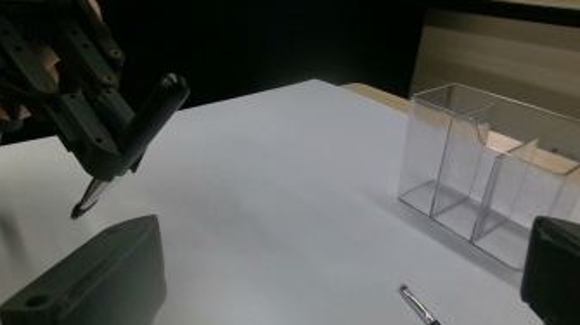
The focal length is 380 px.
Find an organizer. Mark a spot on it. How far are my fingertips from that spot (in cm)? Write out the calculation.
Where the fingertips would meet: at (338, 224), depth ≈ 11.2 cm
Organizer: at (499, 156), depth ≈ 25.6 cm
Ahead = object depth - fingertip depth = 25.6 - 11.2 = 14.4 cm
Right of the fingertips ≈ 12.1 cm
Down from the fingertips ≈ -3.8 cm
Total distance = √(ahead² + right² + down²) = √(14.4² + 12.1² + (-3.8)²) = 19.2 cm
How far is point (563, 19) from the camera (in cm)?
91.2
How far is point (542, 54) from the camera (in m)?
1.292
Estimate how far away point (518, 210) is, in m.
0.259
